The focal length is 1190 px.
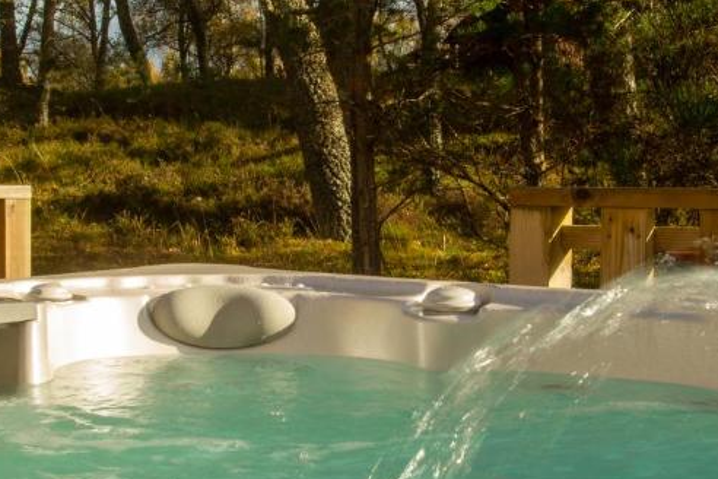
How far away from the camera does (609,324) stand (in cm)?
306

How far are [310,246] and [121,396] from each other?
15.3 feet

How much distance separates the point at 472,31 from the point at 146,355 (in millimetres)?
2539

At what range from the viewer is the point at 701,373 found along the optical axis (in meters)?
2.91

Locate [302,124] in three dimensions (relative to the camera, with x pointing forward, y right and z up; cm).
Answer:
(756, -36, 72)

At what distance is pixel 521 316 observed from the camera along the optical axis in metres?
3.19

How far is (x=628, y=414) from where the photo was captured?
2.75 meters

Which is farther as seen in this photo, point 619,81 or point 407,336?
point 619,81

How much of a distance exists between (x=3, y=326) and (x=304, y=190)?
6.10 m

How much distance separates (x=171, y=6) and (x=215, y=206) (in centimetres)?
1011

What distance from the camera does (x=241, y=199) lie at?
902 centimetres

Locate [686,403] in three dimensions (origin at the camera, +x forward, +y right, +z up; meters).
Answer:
(2.80, 0.76, -0.38)

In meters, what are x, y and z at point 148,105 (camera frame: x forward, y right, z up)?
(11.85, -2.10, 1.33)

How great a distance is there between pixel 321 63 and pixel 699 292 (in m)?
4.56

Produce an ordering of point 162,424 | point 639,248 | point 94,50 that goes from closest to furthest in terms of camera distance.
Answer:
point 162,424
point 639,248
point 94,50

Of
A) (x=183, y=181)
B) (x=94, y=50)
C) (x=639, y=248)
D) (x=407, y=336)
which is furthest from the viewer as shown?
(x=94, y=50)

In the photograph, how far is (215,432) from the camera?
8.60ft

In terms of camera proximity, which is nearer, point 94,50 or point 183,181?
point 183,181

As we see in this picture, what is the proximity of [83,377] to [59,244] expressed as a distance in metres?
5.29

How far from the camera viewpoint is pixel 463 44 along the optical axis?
537 centimetres

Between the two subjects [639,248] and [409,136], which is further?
[409,136]

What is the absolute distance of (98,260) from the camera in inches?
309

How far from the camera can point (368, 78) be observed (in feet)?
17.6
